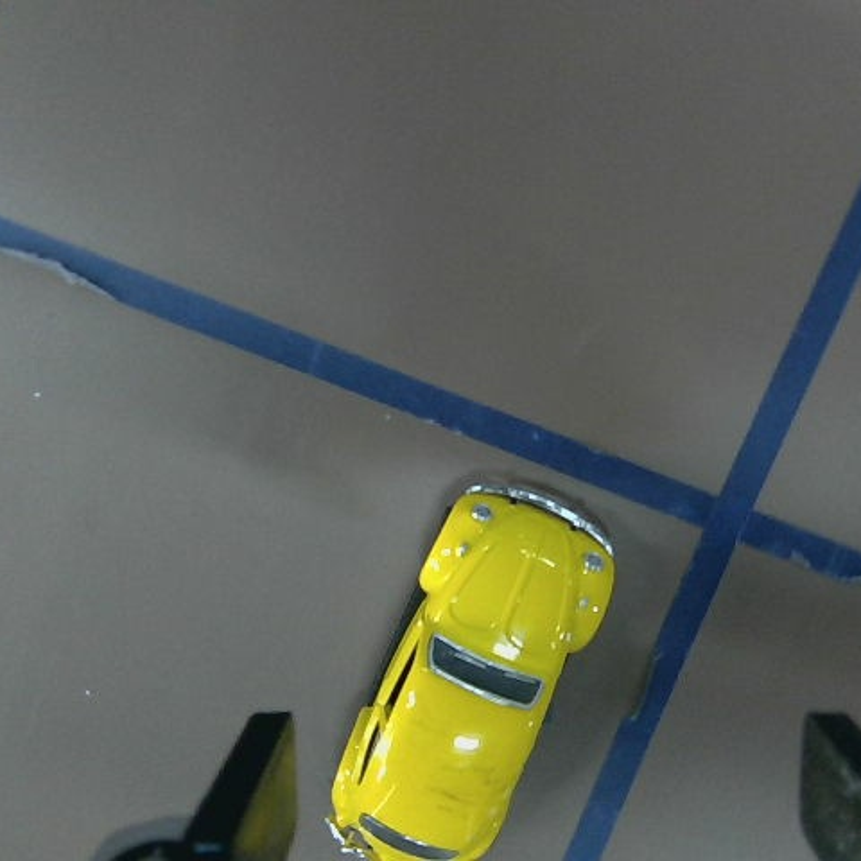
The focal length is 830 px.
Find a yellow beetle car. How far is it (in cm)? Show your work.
Location: (515, 578)
Edges: (395, 650), (543, 715)
Size in the image = √((543 − 395)² + (715 − 650)²) = 162 px
True size ≈ 4.1 cm
Depth = focal length × true size / size in the image = 830 × 4.1 / 162 = 21.0 cm
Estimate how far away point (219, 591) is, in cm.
22.3
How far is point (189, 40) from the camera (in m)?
0.200
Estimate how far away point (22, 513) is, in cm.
22.1
